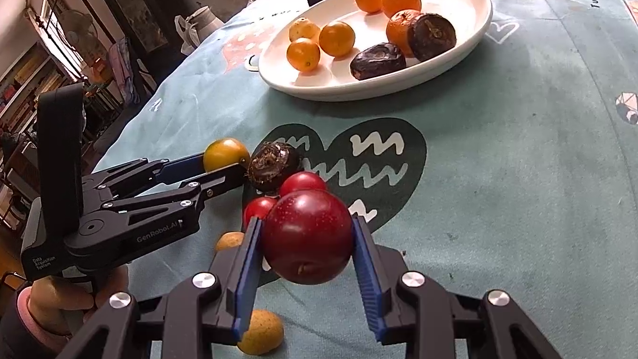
### which direction does the glossy round red plum need to be dragged to reach the oval white plate located at (469, 41), right or left?
[1] left [2] right
[2] right

### The glossy round red plum stays put; to reach it, must the oval white plate located at (469, 41) move farther from the camera or closer to it?
[1] farther [2] closer
[2] closer

### Does the glossy round red plum measure wider than 1 cm?
[1] No [2] Yes
[2] Yes

### Direction in the image for moving the oval white plate located at (469, 41) to the glossy round red plum? Choose up or down.
[1] up [2] down
[2] down

